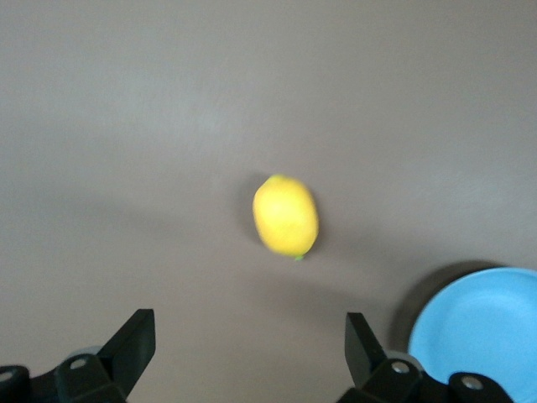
Operator: Width of the lemon seen at x=285, y=214 please. Use a full sentence.
Robot: The true width of the lemon seen at x=285, y=214 is 7.3cm.
Operator: Distance of the lemon seen at x=285, y=214 from the lens? Use a full sentence.
Robot: Measured from the camera, the lemon seen at x=285, y=214 is 31.9cm away.
Operator: Checking: how far is the lemon seen at x=285, y=214 from the blue plate seen at x=478, y=327? Use a full sentence.
Robot: The direct distance between the lemon seen at x=285, y=214 and the blue plate seen at x=478, y=327 works out to 26.2cm.
